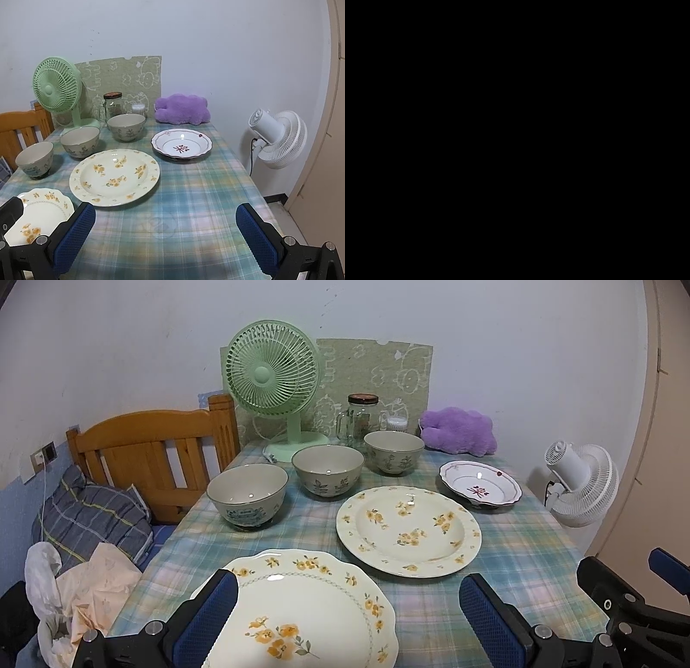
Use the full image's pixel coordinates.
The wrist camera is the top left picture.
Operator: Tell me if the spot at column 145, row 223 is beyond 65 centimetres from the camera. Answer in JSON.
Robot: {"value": false}
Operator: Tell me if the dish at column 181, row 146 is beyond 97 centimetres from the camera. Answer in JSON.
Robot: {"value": false}
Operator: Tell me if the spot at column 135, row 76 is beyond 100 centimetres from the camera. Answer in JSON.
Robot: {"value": false}
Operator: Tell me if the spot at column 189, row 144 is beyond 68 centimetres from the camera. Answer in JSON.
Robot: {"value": false}
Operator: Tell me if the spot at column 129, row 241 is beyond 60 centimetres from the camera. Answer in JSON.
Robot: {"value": false}
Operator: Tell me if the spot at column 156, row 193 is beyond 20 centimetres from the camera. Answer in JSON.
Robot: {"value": true}
